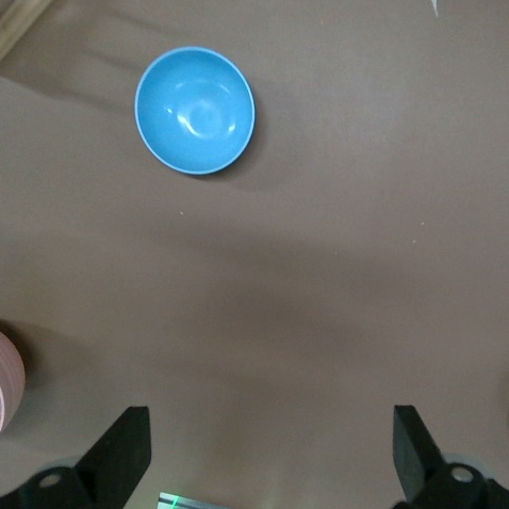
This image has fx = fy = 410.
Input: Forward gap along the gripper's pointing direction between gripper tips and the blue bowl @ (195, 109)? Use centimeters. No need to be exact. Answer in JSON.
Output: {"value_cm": 34}
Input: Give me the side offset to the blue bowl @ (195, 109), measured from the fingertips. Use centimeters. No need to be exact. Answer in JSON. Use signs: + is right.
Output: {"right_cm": -11}
